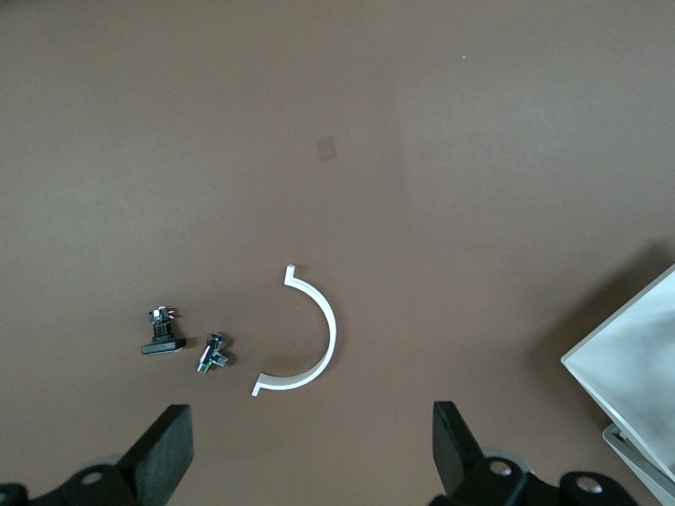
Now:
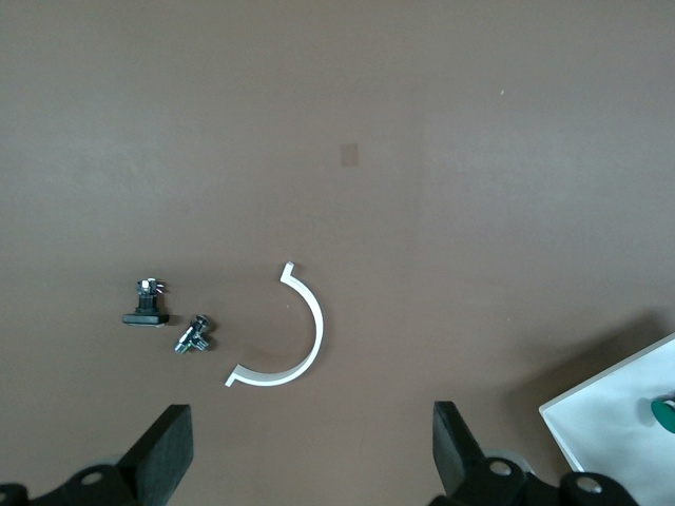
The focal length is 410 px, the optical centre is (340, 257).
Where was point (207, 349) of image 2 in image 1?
[228, 364]
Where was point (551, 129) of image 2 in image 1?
[519, 83]
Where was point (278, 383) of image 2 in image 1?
[303, 383]
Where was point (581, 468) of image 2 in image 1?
[615, 410]
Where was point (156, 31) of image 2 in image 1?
[118, 67]
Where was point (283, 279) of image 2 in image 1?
[287, 283]
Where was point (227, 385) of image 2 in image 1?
[254, 395]
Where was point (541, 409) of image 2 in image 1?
[563, 360]
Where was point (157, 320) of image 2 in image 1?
[175, 346]
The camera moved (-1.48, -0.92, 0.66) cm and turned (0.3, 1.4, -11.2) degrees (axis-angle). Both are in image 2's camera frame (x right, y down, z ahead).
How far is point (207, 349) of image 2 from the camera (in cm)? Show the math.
Same point in image 1: (228, 364)
Lens distortion: small
With the camera's turn undone = (228, 364) rotated by (-0.3, -1.4, 11.2) degrees = (198, 342)
Shift in x = 198 - 207 = -9 px, too small to triangulate
Depth ≈ 58.4 cm
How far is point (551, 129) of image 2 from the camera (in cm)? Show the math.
Same point in image 1: (519, 83)
Lens distortion: small
With the camera's turn undone = (519, 83) rotated by (-0.3, -1.4, 11.2) degrees = (537, 124)
Shift in x = 537 - 551 = -14 px
Pixels from centre = 537 - 340 = 197 px
Depth = (focal length · move right - pixels from centre · move ahead) / shift = (410 · (-1.48) - 197 · 0.66) / (-14) = (-606.8 - 130.02) / (-14) = -736.82 / (-14) = 52.6 cm
